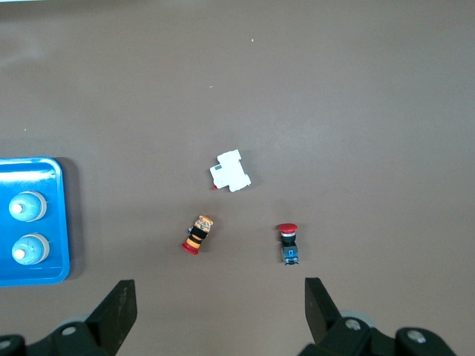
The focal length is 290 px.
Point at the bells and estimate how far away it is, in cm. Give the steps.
Location: (28, 206)
Edge pixels: (28, 191), (28, 222)
Size in pixels = 222 − 191 = 31 px
Real size ≈ 6.2 cm
Distance = focal length × real size ÷ size in pixels = 290 × 6.2 ÷ 31 = 58.0 cm
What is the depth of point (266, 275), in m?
0.613
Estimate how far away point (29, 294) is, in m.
0.621
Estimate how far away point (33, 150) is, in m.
0.604
